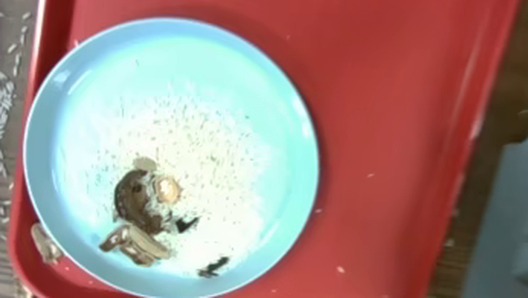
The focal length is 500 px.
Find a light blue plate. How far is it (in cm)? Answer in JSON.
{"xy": [180, 49], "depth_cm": 32.1}
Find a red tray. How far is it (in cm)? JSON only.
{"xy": [380, 23], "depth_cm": 34.7}
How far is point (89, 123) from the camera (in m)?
0.32
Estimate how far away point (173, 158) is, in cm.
33.3
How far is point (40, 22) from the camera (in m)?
0.29
